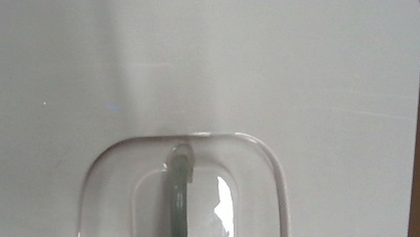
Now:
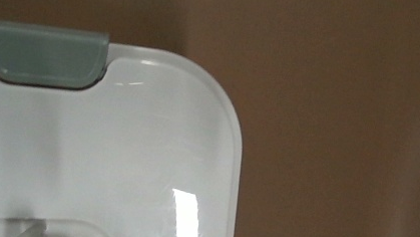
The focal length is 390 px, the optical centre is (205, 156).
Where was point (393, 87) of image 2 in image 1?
out of view
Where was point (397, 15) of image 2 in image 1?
out of view
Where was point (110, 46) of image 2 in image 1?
out of view
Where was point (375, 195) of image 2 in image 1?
out of view
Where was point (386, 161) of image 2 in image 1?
out of view
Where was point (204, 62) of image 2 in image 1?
out of view
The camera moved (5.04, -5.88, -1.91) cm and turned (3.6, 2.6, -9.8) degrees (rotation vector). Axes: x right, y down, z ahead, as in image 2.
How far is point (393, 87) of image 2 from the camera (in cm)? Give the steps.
Same point in image 1: out of view, so can't triangulate
Estimated depth ≈ 42.8 cm
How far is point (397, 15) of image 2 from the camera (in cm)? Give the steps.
Same point in image 1: out of view, so can't triangulate
Estimated depth ≈ 41.6 cm
